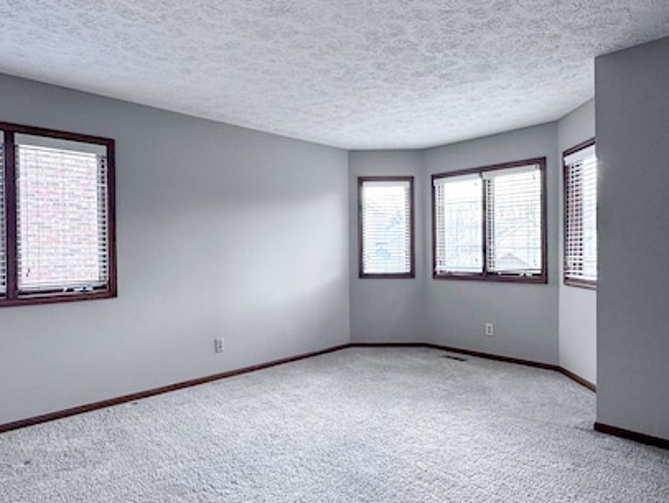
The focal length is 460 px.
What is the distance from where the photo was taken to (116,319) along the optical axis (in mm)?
3799

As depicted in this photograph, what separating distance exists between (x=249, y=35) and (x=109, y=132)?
5.73ft

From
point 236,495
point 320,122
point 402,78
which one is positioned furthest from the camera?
point 320,122

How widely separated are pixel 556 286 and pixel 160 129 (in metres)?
4.00

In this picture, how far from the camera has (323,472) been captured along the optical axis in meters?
2.55

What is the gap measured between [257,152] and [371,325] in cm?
248

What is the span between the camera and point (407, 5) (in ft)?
7.63

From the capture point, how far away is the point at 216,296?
4433mm

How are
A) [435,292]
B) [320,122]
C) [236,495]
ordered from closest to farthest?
[236,495] → [320,122] → [435,292]

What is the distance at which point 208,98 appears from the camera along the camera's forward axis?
377 cm

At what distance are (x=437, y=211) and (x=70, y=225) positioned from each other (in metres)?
3.82

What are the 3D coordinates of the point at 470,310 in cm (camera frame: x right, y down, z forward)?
(155, 67, 525)

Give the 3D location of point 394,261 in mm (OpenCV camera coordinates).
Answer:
(752, 120, 5737)

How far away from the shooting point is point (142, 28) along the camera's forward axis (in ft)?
8.46

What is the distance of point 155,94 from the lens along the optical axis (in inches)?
146

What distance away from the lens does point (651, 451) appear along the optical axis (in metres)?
2.74

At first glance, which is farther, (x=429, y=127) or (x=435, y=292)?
(x=435, y=292)

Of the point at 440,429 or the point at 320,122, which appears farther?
the point at 320,122

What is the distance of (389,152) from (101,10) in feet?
12.6

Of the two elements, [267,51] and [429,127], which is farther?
[429,127]

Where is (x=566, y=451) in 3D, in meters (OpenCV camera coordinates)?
(1.39, 1.20, 2.76)

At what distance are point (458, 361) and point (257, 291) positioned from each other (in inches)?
88.5

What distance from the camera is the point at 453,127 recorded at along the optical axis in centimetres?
469
